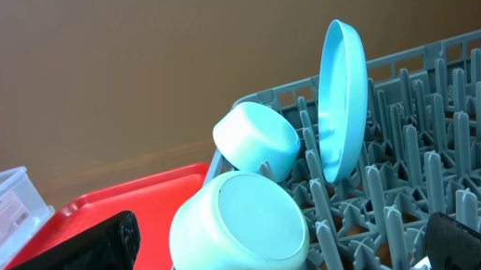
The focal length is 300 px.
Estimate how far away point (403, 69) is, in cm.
45.9
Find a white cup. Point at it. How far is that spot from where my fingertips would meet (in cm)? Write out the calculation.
Where the fingertips would meet: pixel (281, 226), depth ~ 9.5 cm
White cup: pixel (239, 231), depth ~ 22.0 cm
Forward = object depth - fingertip depth = 22.0 - 9.5 = 12.5 cm
Right of the fingertips ~ -3.1 cm
Down from the fingertips ~ 4.9 cm
Distance = sqrt(forward**2 + right**2 + down**2) = sqrt(12.5**2 + (-3.1)**2 + 4.9**2) = 13.8 cm
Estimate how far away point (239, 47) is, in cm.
59.1
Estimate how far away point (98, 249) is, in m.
0.074
